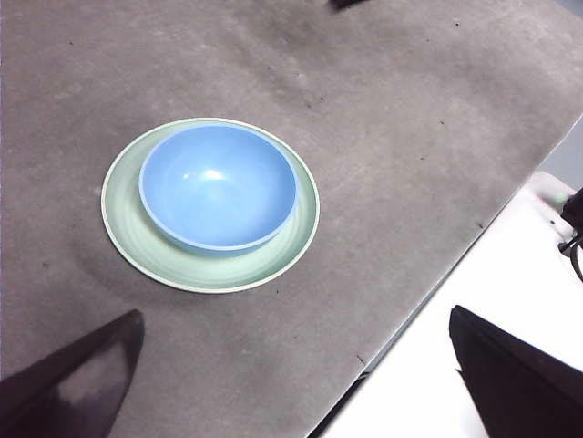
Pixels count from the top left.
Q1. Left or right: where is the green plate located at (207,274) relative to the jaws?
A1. Left

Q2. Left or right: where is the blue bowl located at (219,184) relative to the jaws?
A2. Left

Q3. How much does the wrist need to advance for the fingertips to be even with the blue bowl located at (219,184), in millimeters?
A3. 306 millimeters

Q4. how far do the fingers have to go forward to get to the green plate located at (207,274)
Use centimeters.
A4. 22.1 centimeters

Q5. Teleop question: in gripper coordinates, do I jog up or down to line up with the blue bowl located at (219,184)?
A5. Down

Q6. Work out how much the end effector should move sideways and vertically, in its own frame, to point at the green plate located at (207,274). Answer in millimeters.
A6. 82 millimeters left, 103 millimeters down

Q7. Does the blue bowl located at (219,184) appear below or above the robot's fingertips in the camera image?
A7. Above

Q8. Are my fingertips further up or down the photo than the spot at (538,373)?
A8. Up

